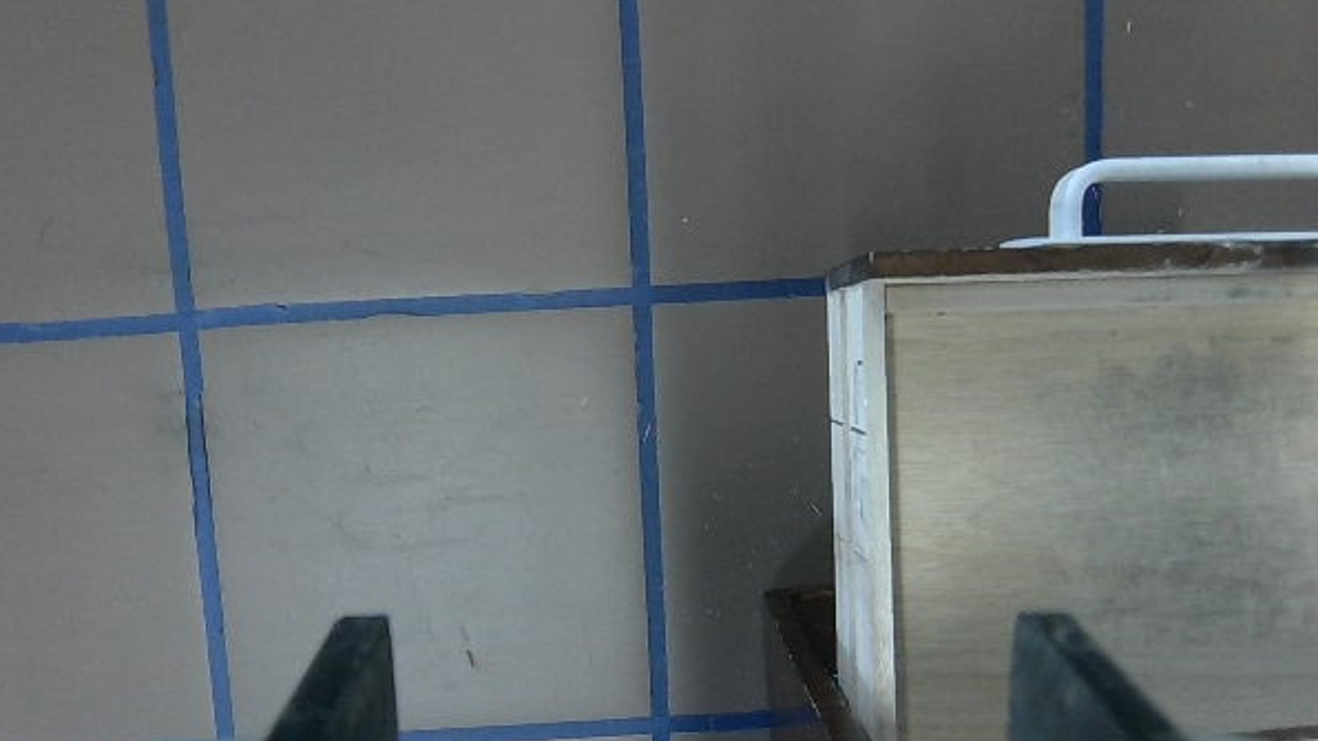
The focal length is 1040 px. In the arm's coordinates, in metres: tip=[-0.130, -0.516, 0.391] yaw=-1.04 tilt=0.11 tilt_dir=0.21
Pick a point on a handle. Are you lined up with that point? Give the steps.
Handle: pixel (1177, 167)
Where the gripper would land: (640, 372)
Error right in the image ≈ 0.202 m
Error up in the image ≈ 0.090 m
Image right, in the arm's axes = (cos(yaw), sin(yaw)) = (cos(-1.04), sin(-1.04)) = (0.506, -0.862)
Image up, in the arm's axes = (-sin(yaw), cos(yaw)) = (0.862, 0.506)
Move = error right * image right + error up * image up = 0.202 * (0.506, -0.862) + 0.090 * (0.862, 0.506) = (0.180, -0.129) m
Goal = tip + move = (-0.130, -0.516) + (0.180, -0.129) = (0.050, -0.645) m
Length of the move = sqrt(0.180^2 + (-0.129)^2) = 0.221 m
Lined up (within 0.02 m)? 0.221 >= 0.02, so no
